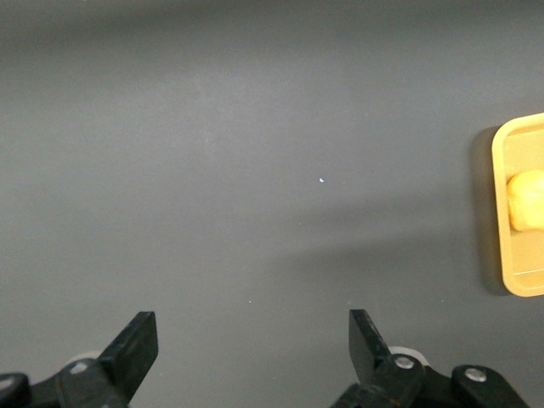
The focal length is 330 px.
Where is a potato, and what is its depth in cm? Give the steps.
Pixel: (527, 198)
Endpoints: (525, 172), (525, 231)
Span in pixels = 231 − 172 = 59 px
Real span ≈ 8.3 cm
Depth = focal length × real span ÷ span in pixels = 330 × 8.3 ÷ 59 = 46.4 cm
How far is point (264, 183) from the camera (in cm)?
49.9
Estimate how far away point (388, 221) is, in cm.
50.3
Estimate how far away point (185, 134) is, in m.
0.490
